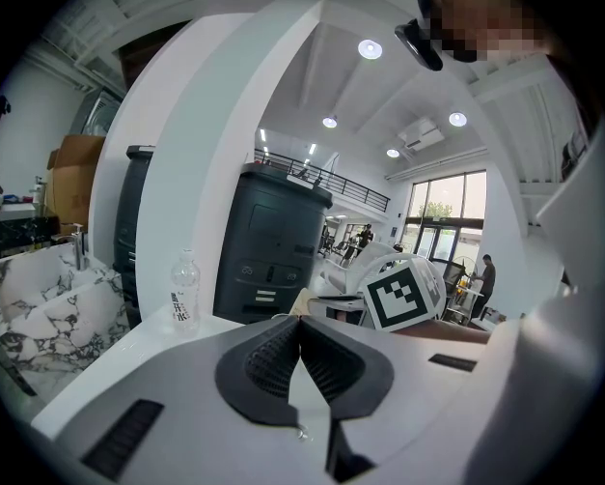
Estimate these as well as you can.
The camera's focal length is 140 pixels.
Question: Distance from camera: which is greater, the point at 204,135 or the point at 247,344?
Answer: the point at 204,135

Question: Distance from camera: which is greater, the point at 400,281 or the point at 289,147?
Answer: the point at 289,147

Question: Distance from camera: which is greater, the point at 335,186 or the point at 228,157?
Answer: the point at 335,186

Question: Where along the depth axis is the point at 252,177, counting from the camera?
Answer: 23.3 in

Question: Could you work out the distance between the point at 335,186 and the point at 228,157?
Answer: 259.1 in

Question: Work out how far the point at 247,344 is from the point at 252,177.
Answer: 25.9 in

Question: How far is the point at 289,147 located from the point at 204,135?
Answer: 261.9 in

